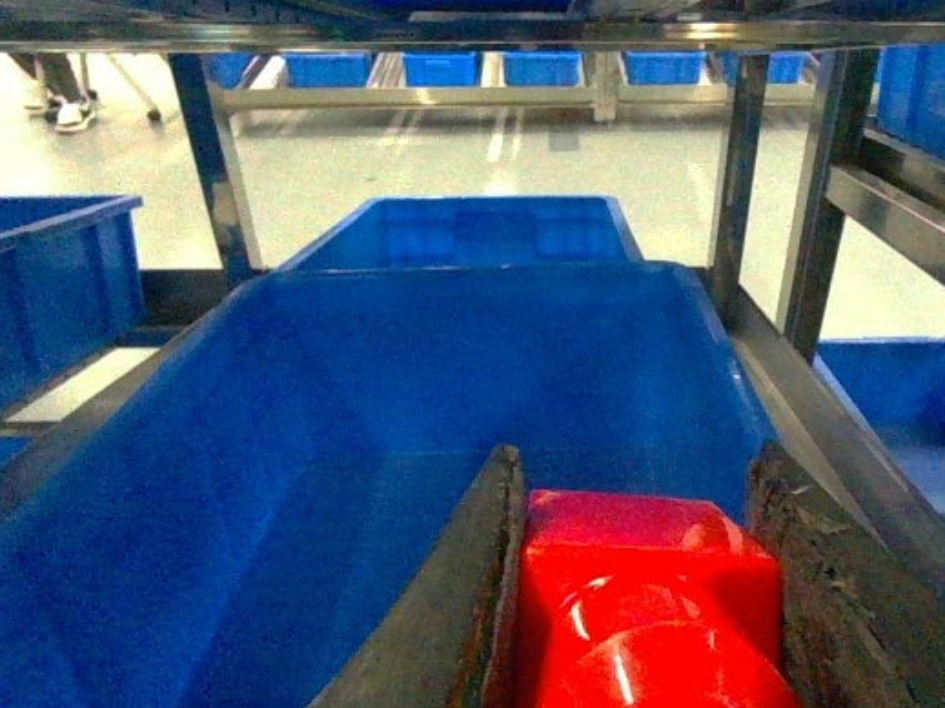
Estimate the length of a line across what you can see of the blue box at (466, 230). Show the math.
Actual span ≈ 33.9 cm
Edge pixels: (324, 235), (628, 226)
Span in the image = √((628 − 324)² + (235 − 226)²) = 304 px
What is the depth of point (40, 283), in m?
0.81
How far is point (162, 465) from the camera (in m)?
0.40
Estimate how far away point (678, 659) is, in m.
0.07
